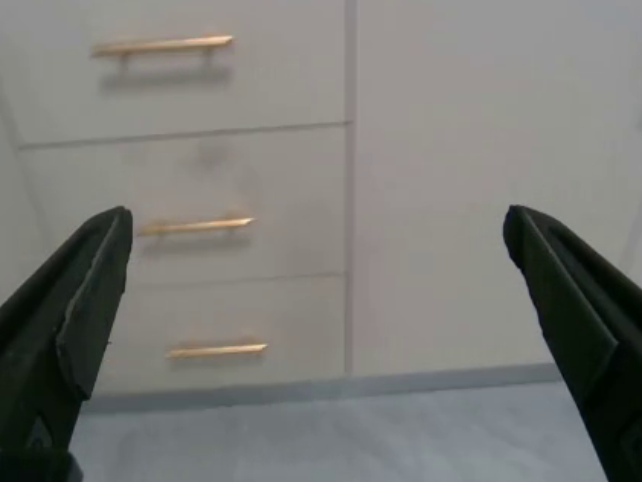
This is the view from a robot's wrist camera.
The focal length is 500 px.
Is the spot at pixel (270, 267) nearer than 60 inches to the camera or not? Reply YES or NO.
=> YES
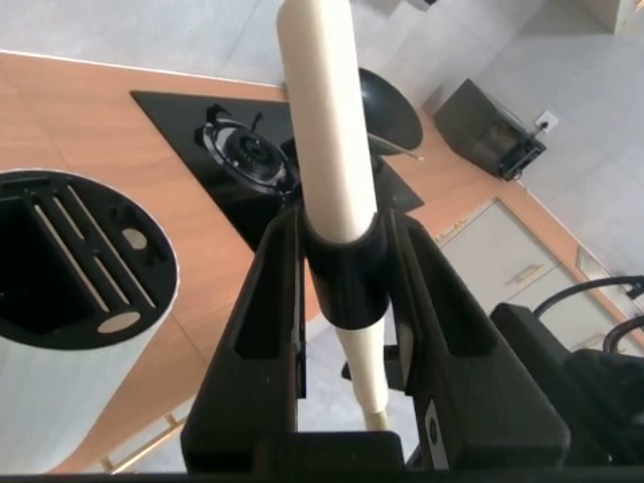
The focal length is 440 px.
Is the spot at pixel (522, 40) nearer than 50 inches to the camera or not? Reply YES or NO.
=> NO
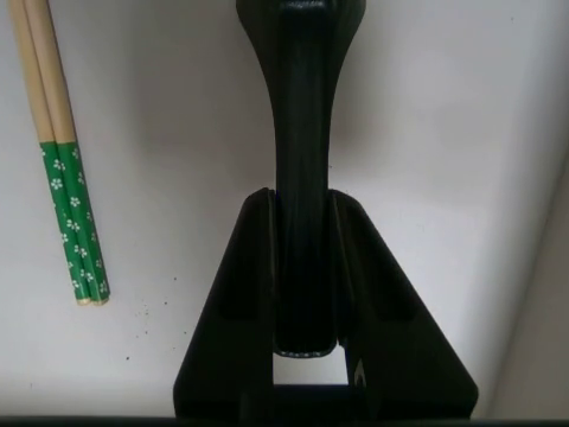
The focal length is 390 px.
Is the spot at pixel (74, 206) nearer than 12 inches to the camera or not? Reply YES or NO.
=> YES
